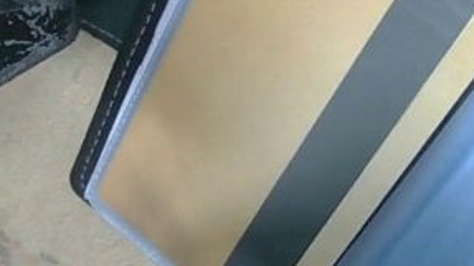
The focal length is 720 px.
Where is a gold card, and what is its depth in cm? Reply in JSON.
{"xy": [339, 35], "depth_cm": 13.5}
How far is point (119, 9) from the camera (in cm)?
16.6
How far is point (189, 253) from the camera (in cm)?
16.6
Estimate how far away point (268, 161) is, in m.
0.149
